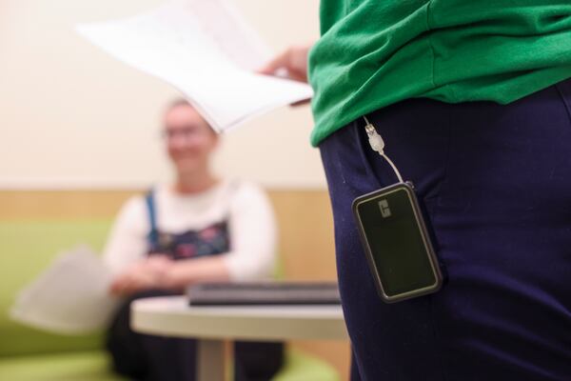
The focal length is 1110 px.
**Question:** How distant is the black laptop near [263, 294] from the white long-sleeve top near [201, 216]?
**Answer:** The distance is about 4.4 ft.

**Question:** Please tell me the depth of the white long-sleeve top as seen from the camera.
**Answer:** Maybe 11.1 ft.

